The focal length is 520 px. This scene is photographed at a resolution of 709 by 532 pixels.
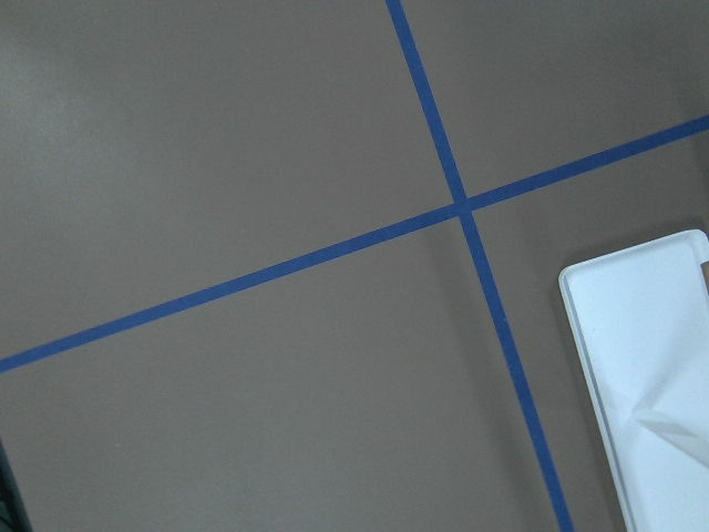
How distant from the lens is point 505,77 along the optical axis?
1.230 feet

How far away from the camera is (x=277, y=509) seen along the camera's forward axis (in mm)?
401

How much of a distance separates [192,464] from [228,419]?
4.7cm

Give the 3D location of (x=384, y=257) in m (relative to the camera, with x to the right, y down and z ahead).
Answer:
(0.022, -0.009, 0.387)

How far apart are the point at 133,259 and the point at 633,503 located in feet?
1.378

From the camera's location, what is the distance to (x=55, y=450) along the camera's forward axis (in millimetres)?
409

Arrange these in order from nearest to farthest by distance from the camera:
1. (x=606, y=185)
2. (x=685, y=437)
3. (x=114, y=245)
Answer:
(x=685, y=437) → (x=606, y=185) → (x=114, y=245)

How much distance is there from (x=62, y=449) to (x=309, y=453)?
0.198 m

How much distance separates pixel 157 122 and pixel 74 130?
66 mm

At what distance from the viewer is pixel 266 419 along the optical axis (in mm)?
398

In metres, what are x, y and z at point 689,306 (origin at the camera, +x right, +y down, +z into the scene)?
(0.242, 0.027, 0.372)

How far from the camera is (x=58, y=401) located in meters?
0.407

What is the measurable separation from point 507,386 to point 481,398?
0.022 m

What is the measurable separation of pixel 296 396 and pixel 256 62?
25.4 cm

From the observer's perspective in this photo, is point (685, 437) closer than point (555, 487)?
Yes

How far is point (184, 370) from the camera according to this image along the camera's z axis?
1.313 feet

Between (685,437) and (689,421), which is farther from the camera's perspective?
(689,421)

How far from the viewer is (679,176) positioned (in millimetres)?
371

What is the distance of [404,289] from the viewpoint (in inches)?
15.24

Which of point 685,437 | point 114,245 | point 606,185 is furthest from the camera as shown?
point 114,245

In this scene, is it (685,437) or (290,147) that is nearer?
(685,437)

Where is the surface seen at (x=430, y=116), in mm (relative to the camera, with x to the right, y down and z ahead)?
(55, -112, 380)

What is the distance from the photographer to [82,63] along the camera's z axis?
1.293 feet
